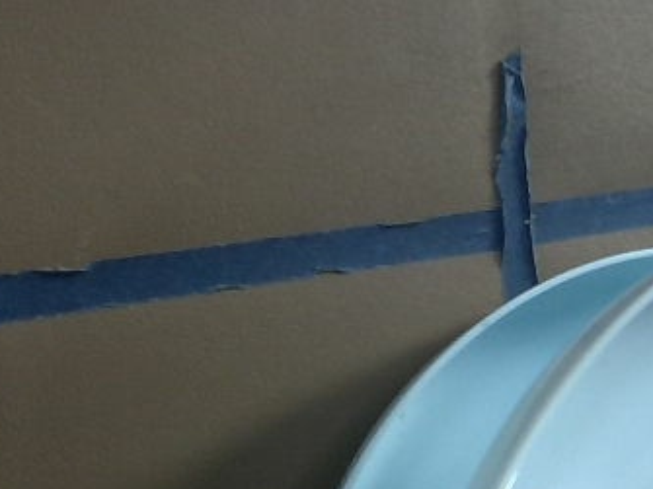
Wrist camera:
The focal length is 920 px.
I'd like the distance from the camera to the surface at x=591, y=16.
21.6 centimetres

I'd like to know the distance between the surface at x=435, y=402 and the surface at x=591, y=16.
9.7 centimetres

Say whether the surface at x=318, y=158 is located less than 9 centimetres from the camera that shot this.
nope

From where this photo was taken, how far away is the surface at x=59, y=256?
18.1 centimetres

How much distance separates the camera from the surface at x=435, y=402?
20.2 centimetres

